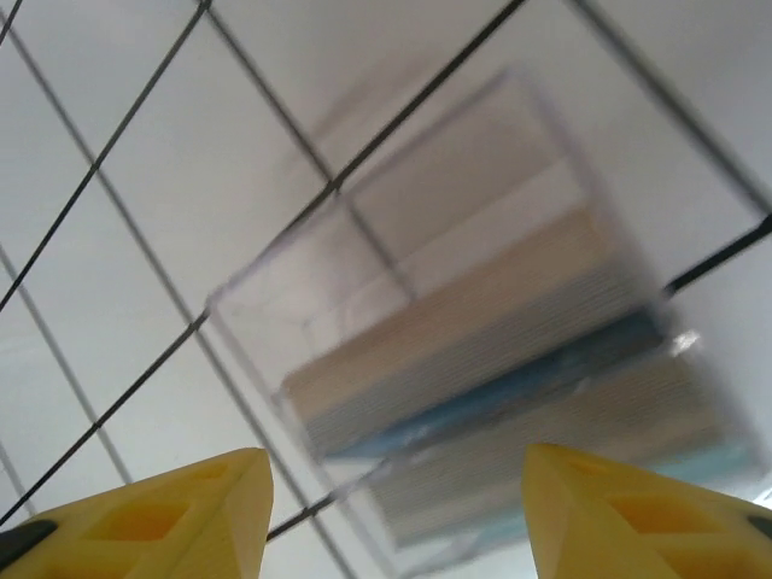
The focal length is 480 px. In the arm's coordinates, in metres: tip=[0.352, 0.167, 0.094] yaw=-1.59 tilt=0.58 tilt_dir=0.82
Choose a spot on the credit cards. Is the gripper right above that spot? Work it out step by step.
Credit cards: at (507, 363)
Where the gripper would land: (435, 432)
Offset right in the image ≈ 0.018 m
Offset up in the image ≈ 0.019 m
Image right, in the arm's axes = (cos(yaw), sin(yaw)) = (cos(-1.59), sin(-1.59)) = (-0.019, -1.000)
Image up, in the arm's axes = (-sin(yaw), cos(yaw)) = (1.000, -0.019)
Move = offset right × image right + offset up × image up = 0.018 × (-0.019, -1.000) + 0.019 × (1.000, -0.019) = (0.019, -0.018) m
Target = tip + move = (0.352, 0.167) + (0.019, -0.018) = (0.371, 0.149) m
Length of the move = √(0.019² + (-0.018)²) = 0.026 m
Lined up (within 0.02 m)? 0.026 ≥ 0.02, so no
